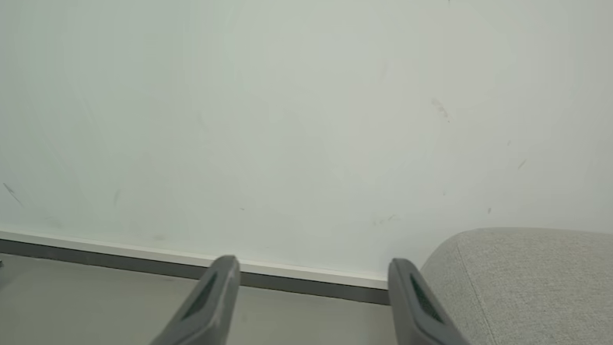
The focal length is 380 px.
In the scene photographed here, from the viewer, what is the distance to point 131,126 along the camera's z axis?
0.768m

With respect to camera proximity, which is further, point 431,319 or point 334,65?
point 334,65

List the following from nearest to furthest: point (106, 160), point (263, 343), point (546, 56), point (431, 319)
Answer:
point (431, 319), point (546, 56), point (263, 343), point (106, 160)

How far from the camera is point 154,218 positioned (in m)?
0.835

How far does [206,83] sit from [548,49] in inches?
22.12

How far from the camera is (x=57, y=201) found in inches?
33.81

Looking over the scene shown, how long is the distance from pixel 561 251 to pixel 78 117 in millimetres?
840

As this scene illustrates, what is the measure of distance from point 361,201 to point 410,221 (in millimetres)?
106

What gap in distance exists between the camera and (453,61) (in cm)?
63.9

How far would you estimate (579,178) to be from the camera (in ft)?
2.169

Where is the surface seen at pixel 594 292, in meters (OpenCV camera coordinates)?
(0.260, 0.105, 0.317)

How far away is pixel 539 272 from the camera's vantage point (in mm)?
358

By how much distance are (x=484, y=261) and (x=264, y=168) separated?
1.512ft

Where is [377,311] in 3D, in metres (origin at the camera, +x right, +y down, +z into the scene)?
(0.156, 0.303, 0.798)

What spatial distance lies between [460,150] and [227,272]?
2.156 ft

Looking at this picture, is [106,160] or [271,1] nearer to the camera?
[271,1]

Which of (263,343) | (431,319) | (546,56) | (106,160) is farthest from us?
(106,160)

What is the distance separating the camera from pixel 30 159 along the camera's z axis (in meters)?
0.830

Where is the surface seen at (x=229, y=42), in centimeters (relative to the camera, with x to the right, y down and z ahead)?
(-12.9, -21.4, 68.9)

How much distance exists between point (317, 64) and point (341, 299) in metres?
0.492

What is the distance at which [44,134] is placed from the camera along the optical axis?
0.804 metres

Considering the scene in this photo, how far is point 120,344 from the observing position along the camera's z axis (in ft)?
2.223

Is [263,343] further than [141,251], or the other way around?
[141,251]
